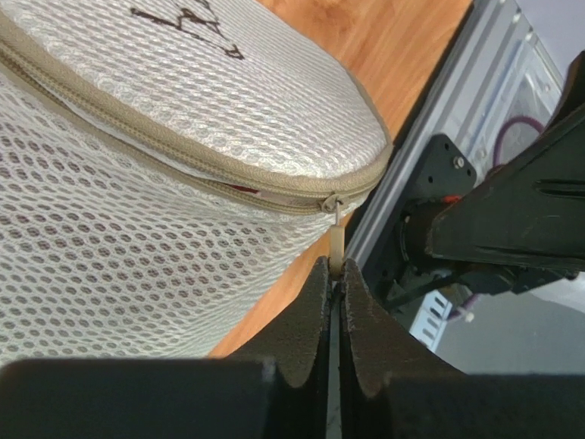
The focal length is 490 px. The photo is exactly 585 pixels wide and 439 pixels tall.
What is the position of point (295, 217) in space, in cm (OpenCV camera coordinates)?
(0.1, -0.1, 14.2)

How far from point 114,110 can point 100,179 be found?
2.0 centimetres

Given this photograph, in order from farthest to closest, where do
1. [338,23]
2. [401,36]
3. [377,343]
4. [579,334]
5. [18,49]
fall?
[579,334]
[401,36]
[338,23]
[18,49]
[377,343]

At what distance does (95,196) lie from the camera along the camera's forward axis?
5.09 inches

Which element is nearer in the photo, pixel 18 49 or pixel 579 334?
pixel 18 49

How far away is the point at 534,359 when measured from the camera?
0.549 metres

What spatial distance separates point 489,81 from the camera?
50.9 cm

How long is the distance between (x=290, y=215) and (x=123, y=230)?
4.5 centimetres

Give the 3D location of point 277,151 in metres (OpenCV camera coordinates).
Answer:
(-0.004, -0.018, 0.134)

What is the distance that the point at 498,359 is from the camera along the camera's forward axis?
512 millimetres

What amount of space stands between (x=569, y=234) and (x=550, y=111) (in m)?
0.514

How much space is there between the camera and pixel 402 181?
438 millimetres

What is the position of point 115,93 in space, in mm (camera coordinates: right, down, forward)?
(-40, -29, 117)

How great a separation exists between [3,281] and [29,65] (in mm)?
62

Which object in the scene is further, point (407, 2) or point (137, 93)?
point (407, 2)

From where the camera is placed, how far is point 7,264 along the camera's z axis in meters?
0.139

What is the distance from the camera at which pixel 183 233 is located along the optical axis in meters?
0.138

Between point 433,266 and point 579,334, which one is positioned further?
point 579,334

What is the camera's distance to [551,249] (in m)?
0.134

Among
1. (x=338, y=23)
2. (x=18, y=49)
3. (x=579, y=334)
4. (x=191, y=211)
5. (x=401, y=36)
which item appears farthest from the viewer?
(x=579, y=334)

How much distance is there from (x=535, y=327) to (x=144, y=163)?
0.554m

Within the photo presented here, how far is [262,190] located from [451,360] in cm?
40.4

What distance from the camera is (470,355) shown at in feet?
1.598
